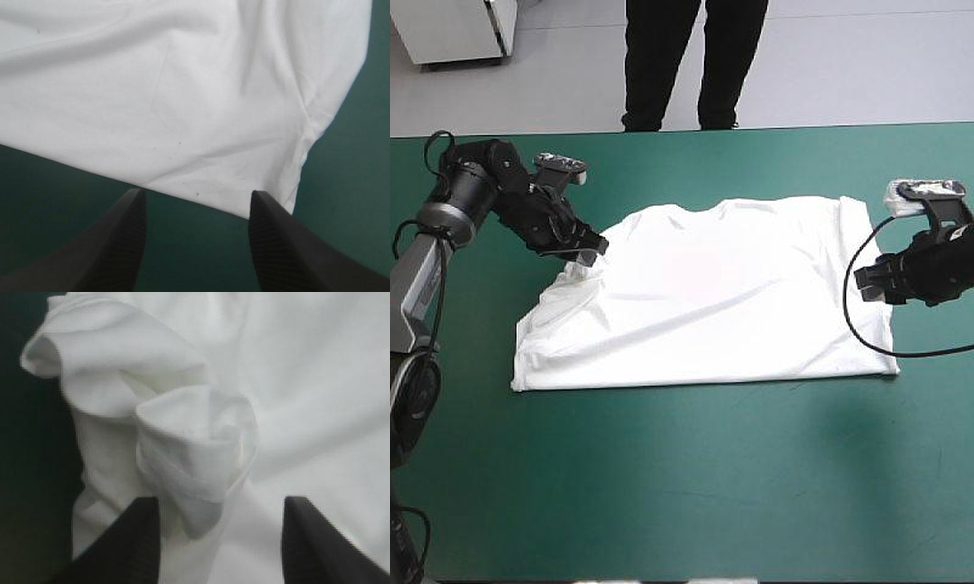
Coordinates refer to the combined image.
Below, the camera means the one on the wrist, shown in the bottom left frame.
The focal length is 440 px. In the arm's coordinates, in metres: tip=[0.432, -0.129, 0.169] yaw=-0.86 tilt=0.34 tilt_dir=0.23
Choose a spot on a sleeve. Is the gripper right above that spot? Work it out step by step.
Sleeve: at (197, 433)
Where the gripper would land: (217, 511)
Gap right in the picture ~ -0.006 m
Gap up in the picture ~ 0.025 m
Picture right, in the arm's axes = (cos(yaw), sin(yaw)) = (cos(-0.86), sin(-0.86)) = (0.652, -0.758)
Picture up, in the arm's axes = (-sin(yaw), cos(yaw)) = (0.758, 0.652)
Move = gap right * picture right + gap up * picture up = -0.006 * (0.652, -0.758) + 0.025 * (0.758, 0.652) = (0.015, 0.021) m
Goal = tip + move = (0.432, -0.129) + (0.015, 0.021) = (0.447, -0.108) m
Length of the move = sqrt(0.015**2 + 0.021**2) = 0.026 m
Lined up (within 0.02 m)? 0.026 >= 0.02, so no
